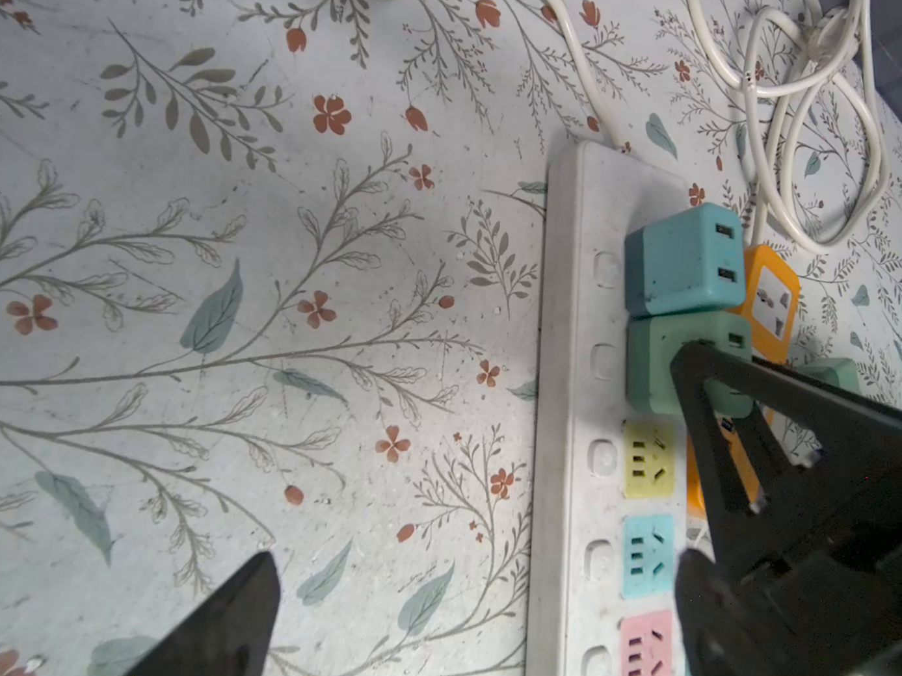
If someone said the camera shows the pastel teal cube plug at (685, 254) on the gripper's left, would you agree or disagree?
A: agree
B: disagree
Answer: B
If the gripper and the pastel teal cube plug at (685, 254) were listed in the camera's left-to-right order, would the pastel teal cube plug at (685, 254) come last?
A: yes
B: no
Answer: A
